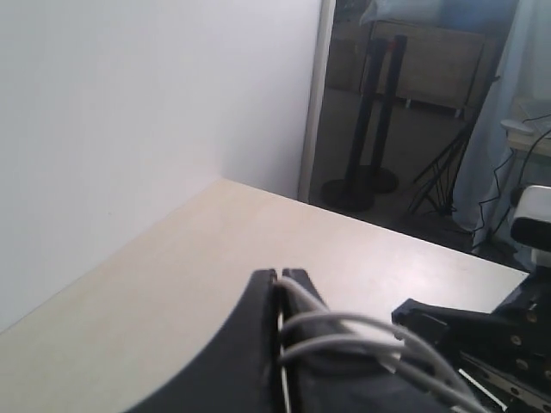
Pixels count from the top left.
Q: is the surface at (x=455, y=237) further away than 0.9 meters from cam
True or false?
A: True
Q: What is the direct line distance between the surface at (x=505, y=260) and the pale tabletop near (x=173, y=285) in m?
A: 1.61 meters
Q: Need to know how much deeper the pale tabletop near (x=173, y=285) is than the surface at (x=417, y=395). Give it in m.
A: 0.61 meters
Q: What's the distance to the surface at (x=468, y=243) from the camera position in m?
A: 2.12 meters
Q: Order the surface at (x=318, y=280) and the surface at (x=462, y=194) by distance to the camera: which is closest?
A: The surface at (x=318, y=280)
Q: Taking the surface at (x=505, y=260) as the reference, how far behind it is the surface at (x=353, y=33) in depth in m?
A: 1.76 meters
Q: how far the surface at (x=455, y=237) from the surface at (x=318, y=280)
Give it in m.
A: 1.70 meters
